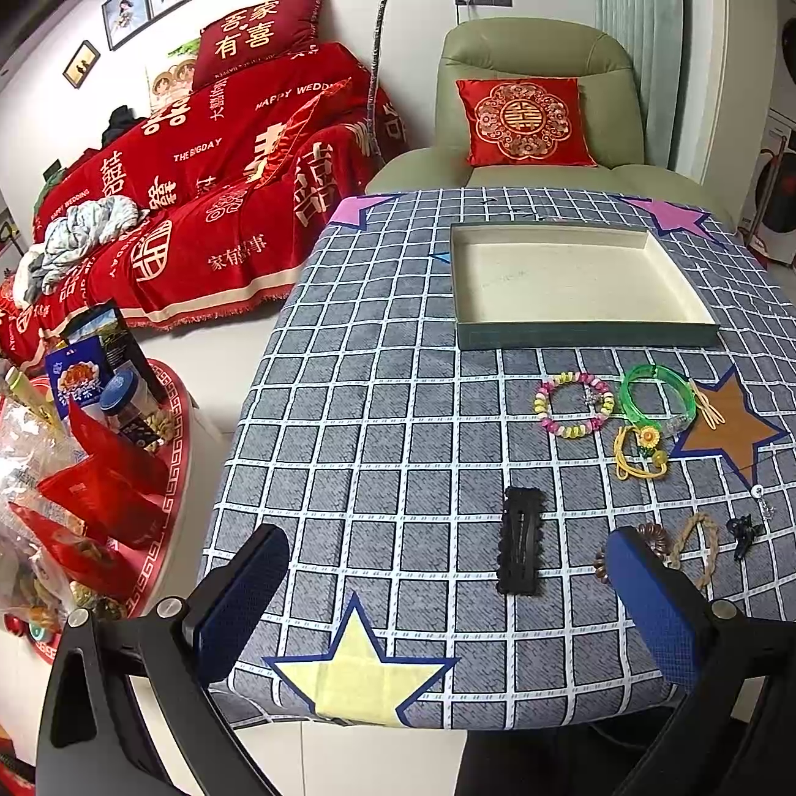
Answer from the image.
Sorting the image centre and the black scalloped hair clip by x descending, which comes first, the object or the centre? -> The object.
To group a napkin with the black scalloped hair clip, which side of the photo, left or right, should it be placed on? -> Right.
